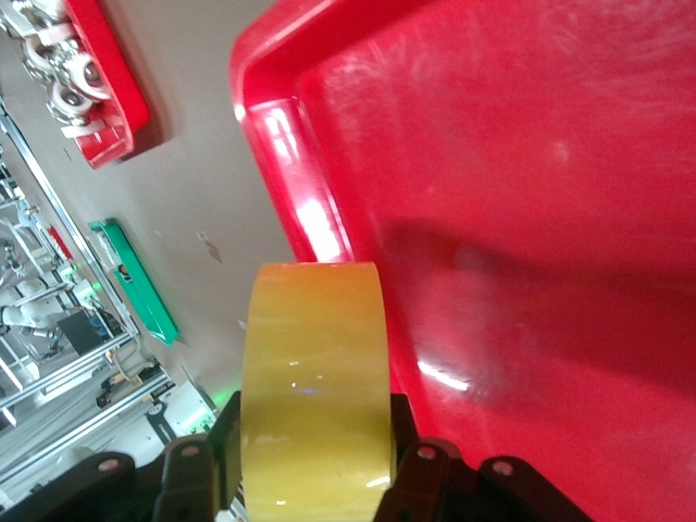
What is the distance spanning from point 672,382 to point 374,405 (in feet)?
0.38

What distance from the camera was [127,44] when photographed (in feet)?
1.27

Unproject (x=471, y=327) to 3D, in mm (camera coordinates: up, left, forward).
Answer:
(-35, -64, 225)

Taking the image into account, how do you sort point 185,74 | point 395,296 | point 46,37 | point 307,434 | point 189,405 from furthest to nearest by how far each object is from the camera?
point 189,405, point 46,37, point 185,74, point 395,296, point 307,434

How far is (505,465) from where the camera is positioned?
4.17 inches

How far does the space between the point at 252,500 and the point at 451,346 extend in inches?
5.87

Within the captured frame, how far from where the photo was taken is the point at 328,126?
0.760 feet

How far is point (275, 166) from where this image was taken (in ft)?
0.80

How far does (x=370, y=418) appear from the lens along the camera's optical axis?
0.13 metres

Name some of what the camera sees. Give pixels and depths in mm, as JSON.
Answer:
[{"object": "tape", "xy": [315, 369], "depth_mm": 131}]

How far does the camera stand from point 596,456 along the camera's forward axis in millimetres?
202

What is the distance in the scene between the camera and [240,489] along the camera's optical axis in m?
0.17

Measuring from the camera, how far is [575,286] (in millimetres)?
166

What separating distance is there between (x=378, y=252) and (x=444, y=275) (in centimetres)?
4.8

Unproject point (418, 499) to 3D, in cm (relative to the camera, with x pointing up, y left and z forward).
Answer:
(-5.1, -1.5, 9.0)

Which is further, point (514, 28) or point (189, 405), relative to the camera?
point (189, 405)

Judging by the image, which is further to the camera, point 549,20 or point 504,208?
point 504,208

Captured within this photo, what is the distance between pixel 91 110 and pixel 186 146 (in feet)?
0.77
